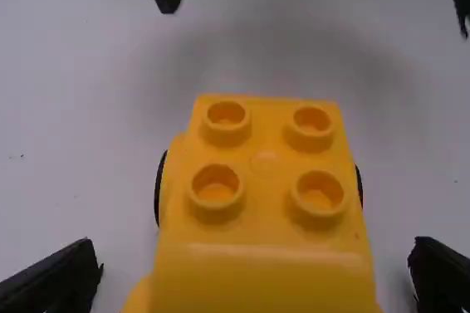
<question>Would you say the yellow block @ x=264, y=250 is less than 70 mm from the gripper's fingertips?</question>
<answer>Yes.</answer>
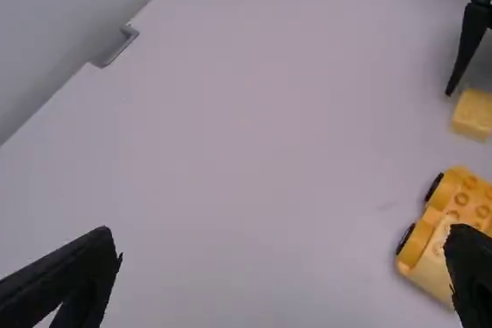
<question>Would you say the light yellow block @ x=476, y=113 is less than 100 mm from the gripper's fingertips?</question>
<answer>No.</answer>
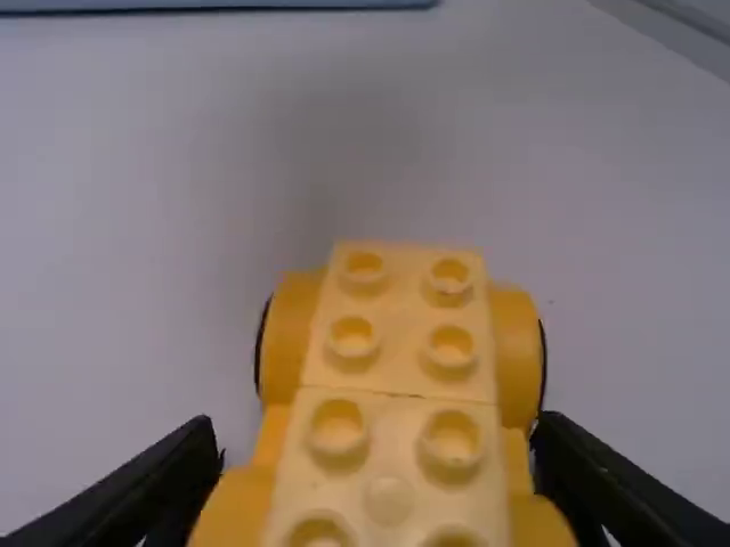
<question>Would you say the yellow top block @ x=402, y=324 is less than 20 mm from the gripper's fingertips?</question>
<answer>No.</answer>
